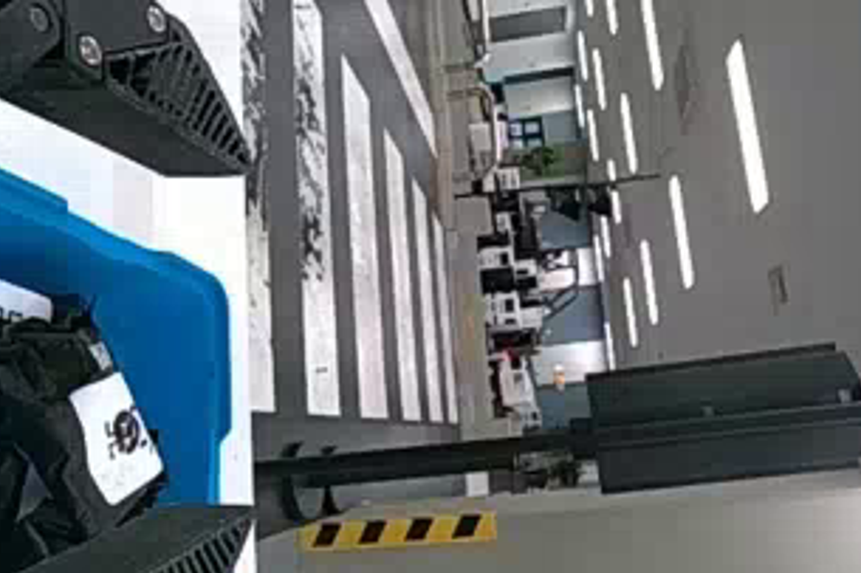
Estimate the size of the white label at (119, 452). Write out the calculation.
Physical span ≈ 6.7 cm
Opposite edges: (89, 385), (136, 490)
Apparent span = sqrt((136 - 89)^2 + (490 - 385)^2) = 115 px
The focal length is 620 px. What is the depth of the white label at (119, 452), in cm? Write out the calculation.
Distance from the camera = focal length * physical span / apparent span = 620 * 6.7 / 115 = 36.1 cm
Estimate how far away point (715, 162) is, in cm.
541.9
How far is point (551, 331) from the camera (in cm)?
770.2
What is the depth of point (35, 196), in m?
0.303
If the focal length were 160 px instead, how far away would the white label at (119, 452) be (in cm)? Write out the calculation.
Distance from the camera = focal length * physical span / apparent span = 160 * 6.7 / 115 = 9.3 cm
